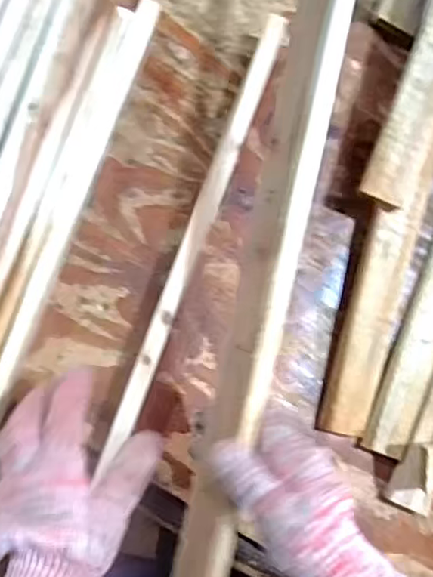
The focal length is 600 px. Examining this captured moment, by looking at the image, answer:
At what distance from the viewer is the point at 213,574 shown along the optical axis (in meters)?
0.392

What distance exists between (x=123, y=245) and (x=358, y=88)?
0.848ft

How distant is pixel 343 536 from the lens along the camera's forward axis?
14.26 inches

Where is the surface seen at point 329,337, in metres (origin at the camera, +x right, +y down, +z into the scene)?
(0.103, 0.046, 0.550)

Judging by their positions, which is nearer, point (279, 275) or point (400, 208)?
point (279, 275)

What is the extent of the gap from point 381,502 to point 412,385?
113 mm

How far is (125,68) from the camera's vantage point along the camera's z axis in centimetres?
51.6

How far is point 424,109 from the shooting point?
20.26 inches

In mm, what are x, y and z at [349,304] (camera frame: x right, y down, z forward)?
(119, 16, 542)

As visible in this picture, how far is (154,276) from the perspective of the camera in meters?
0.536

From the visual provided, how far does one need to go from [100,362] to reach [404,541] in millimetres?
325

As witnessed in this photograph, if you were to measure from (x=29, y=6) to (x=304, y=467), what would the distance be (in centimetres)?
38.4

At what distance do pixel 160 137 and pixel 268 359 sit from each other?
0.823ft

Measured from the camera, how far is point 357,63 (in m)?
0.578

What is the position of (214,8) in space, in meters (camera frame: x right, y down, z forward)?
(-0.002, -0.246, 0.569)

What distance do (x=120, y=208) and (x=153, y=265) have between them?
5.7 centimetres

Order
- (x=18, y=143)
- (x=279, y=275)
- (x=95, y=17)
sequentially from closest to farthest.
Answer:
(x=279, y=275) < (x=18, y=143) < (x=95, y=17)

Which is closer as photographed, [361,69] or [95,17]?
[95,17]

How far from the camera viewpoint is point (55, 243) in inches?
19.53

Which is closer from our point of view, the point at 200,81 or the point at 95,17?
the point at 95,17

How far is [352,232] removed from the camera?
0.562 metres

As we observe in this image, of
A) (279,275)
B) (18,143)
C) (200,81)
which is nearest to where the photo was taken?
(279,275)

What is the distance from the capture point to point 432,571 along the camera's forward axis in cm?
53.5
